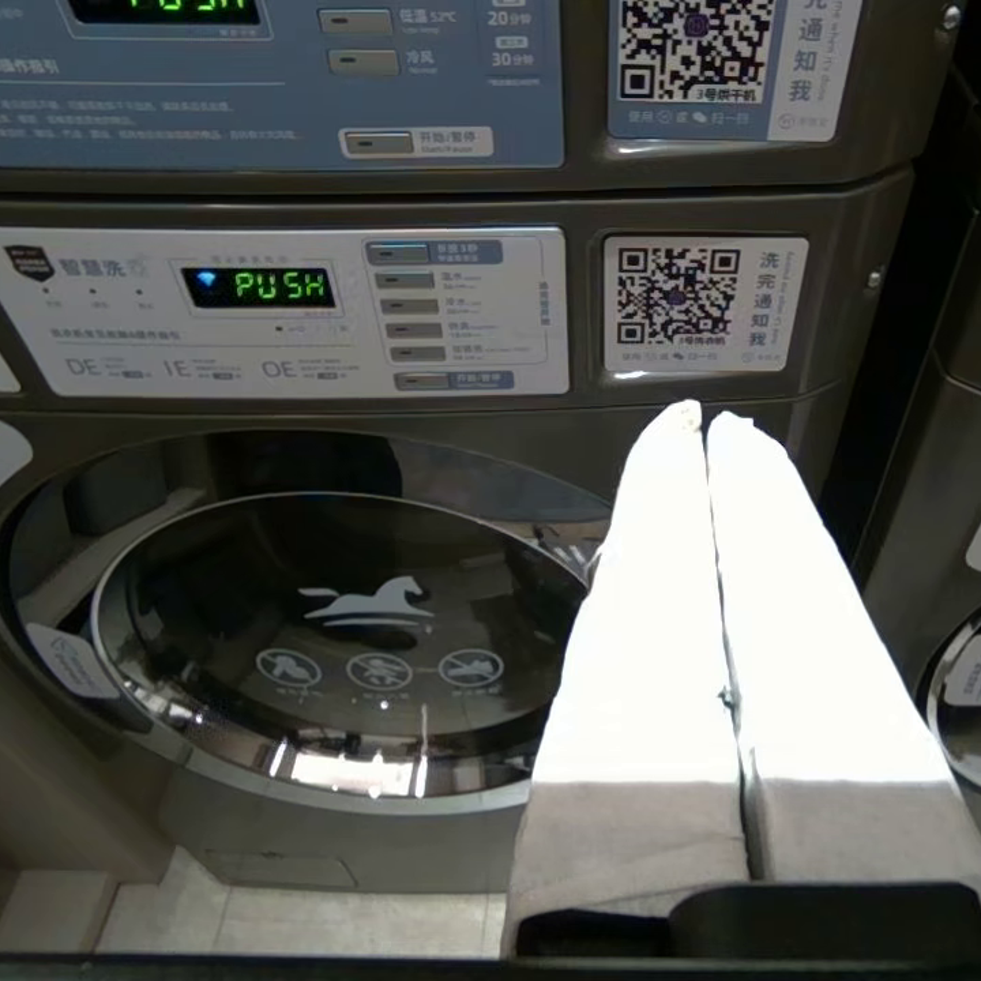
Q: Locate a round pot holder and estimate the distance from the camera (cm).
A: I don't see the round pot holder anywhere in the frame.
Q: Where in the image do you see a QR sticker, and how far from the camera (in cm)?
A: (703, 301), 46.6 cm
